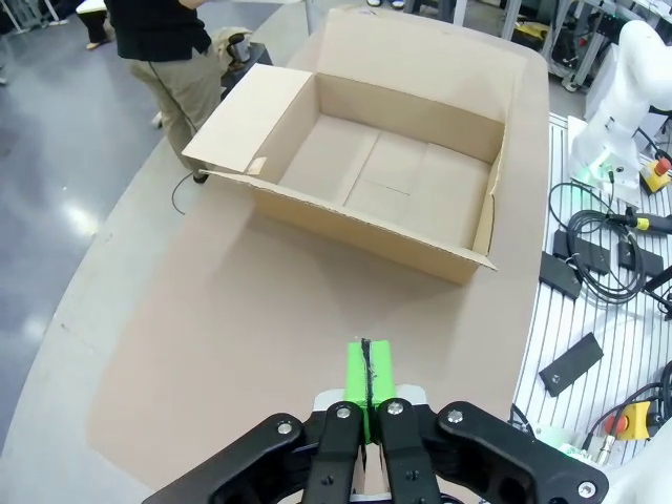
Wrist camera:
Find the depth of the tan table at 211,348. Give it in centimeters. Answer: I'd estimate 53.6 centimeters.
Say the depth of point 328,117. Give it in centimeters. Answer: I'd estimate 70.9 centimeters.
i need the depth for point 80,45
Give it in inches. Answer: It's about 100.8 inches away.
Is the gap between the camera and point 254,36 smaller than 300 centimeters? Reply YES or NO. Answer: YES.
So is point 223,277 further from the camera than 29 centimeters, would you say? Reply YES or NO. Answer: YES.
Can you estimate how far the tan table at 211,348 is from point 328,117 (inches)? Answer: Just about 18.7 inches.
